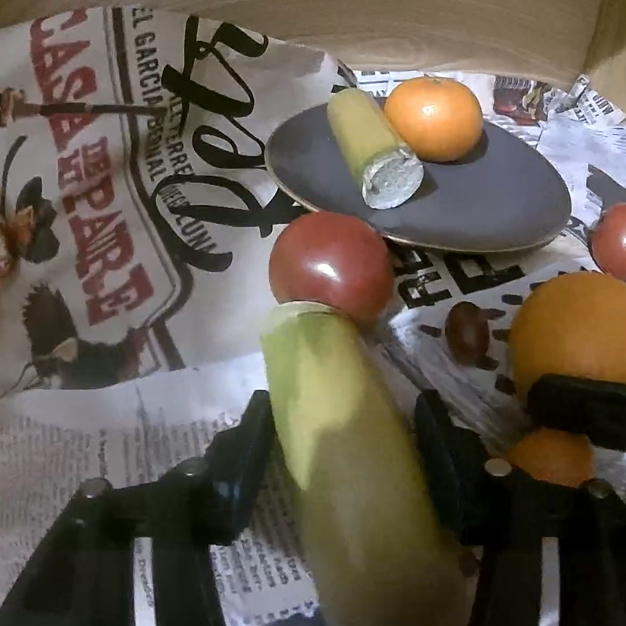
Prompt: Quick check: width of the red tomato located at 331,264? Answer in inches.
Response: ~1.8 inches

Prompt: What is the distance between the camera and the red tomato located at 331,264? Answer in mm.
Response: ~118 millimetres

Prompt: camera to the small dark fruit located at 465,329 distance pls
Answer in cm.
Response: ~13.2 centimetres

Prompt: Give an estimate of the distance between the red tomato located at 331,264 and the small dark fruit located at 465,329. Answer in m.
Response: ~0.058 metres

